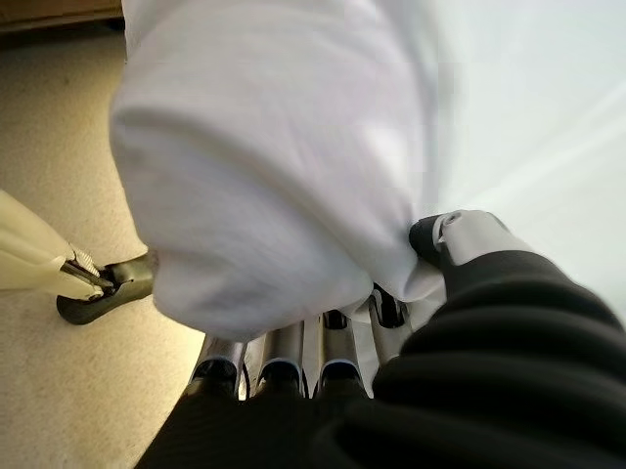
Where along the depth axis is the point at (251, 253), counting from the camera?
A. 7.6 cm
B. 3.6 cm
A.
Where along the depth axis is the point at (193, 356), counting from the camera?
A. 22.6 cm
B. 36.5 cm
B.
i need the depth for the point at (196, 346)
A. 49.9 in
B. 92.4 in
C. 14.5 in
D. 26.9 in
C.
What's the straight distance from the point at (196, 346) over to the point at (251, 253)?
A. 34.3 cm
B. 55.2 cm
A.
